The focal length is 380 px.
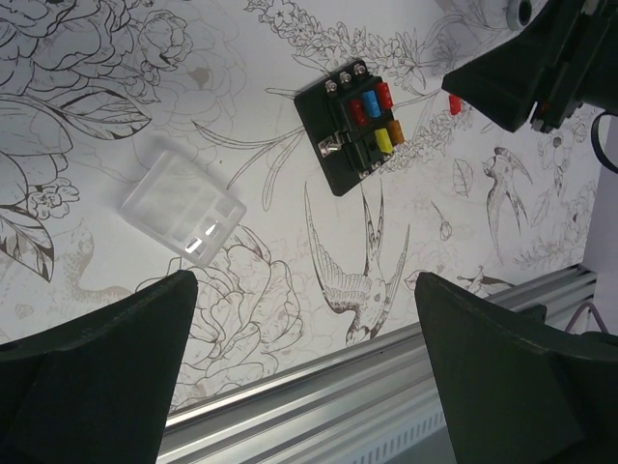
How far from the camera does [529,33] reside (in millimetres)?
247

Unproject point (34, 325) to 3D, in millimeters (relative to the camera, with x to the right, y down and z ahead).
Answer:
(-154, 51, 208)

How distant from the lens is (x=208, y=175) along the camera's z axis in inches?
9.48

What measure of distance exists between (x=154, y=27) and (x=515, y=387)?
0.783ft

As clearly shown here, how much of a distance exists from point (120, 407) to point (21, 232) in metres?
0.155

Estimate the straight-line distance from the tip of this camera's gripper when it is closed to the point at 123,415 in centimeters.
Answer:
7.5

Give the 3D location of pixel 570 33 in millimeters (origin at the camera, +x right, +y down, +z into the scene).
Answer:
(162, -124, 232)

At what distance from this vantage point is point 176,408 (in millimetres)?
268

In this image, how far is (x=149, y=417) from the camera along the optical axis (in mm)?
106

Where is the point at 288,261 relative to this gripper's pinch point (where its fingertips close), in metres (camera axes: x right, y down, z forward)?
(-0.010, 0.004, 0.147)

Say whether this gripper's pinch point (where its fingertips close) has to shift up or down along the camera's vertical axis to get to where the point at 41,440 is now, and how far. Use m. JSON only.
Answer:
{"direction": "down", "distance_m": 0.019}

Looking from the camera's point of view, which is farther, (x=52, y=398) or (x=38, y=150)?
(x=38, y=150)

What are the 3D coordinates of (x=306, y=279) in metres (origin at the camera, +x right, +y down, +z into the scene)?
(-0.003, 0.038, 0.311)

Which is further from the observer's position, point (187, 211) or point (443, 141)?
point (443, 141)

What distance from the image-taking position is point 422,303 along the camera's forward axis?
142 mm

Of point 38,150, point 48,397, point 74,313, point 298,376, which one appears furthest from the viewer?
point 298,376

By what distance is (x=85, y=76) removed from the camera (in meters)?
0.198

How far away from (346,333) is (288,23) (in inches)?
10.15

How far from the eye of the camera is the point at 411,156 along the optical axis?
1.152 feet

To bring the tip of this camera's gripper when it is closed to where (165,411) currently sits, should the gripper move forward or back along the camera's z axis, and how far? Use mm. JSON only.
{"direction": "back", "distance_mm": 31}

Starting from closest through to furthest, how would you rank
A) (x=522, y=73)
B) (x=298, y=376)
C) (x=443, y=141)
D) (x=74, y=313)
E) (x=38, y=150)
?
1. (x=38, y=150)
2. (x=74, y=313)
3. (x=522, y=73)
4. (x=298, y=376)
5. (x=443, y=141)

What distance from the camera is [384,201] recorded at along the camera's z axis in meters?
0.344

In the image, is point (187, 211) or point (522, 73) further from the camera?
point (522, 73)

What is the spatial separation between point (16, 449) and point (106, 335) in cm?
2.5

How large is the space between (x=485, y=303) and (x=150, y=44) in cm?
21.6

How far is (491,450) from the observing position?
0.293 feet
